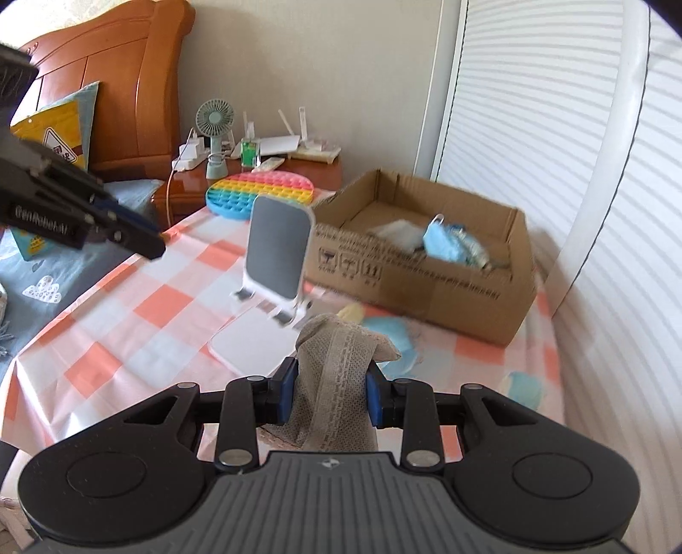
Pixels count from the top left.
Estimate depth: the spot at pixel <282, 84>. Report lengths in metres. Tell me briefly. Looking through the camera, the spot at pixel <282, 84> is about 0.861 metres away.
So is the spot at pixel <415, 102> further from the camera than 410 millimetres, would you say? Yes
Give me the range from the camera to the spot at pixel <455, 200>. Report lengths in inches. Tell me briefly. The spot at pixel <455, 200> sits 18.6 inches from the camera.
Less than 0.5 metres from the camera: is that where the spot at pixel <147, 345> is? Yes
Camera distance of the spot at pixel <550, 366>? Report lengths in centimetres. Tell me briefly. The spot at pixel <550, 366> has a depth from the camera of 28.1 centimetres.
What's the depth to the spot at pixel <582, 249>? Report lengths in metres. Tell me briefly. The estimated depth of the spot at pixel <582, 249> from the camera is 0.327 metres.
